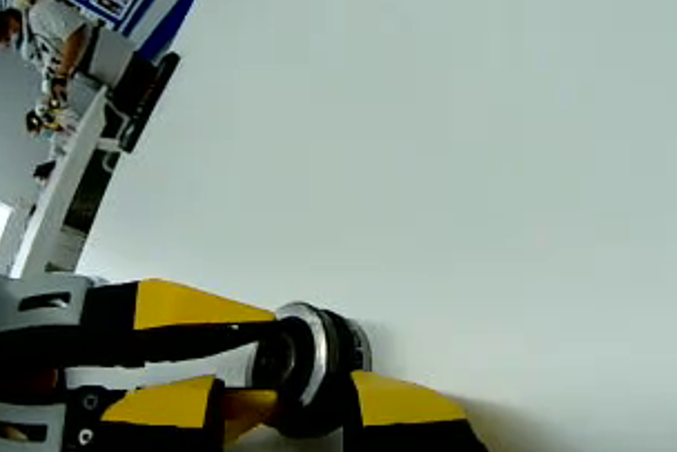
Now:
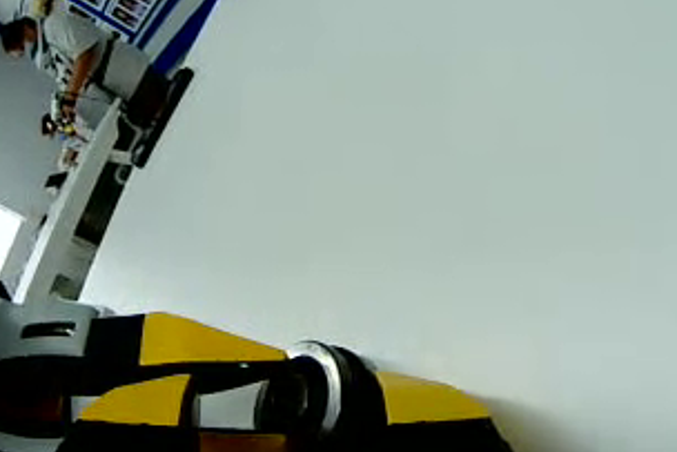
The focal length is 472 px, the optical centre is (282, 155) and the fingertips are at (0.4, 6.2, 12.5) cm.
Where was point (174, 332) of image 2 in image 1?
[167, 297]
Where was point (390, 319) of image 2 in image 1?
[381, 294]
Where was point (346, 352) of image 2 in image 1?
[333, 315]
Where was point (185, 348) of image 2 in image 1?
[178, 312]
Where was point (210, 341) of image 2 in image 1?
[202, 305]
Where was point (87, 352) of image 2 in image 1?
[83, 321]
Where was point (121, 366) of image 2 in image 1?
[117, 332]
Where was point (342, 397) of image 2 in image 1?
[328, 357]
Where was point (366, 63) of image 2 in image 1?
[350, 41]
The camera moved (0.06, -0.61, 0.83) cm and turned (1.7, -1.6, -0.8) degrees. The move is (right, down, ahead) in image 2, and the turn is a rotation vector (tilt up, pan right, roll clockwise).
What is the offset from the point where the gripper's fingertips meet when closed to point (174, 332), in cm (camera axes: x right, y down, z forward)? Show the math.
Match in image 1: (167, 297)
Lens distortion: too large to triangulate
Depth by eye ≈ 13.7 cm
Right of the camera ≈ -3.4 cm
Down from the camera ≈ 5.5 cm
Offset = (right, down, depth) − fingertips = (-3.4, 5.5, 13.7) − (0.4, 6.2, 12.5) = (-3.8, -0.7, 1.2) cm
Would closing now pinch that exact spot? maybe
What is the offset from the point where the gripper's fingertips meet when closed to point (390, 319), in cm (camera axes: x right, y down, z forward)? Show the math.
Match in image 1: (381, 294)
Lens distortion: too large to triangulate
Depth by eye ≈ 13.9 cm
Right of the camera ≈ 3.4 cm
Down from the camera ≈ 5.2 cm
Offset = (right, down, depth) − fingertips = (3.4, 5.2, 13.9) − (0.4, 6.2, 12.5) = (3.0, -1.0, 1.4) cm
Would closing now pinch that exact spot? maybe
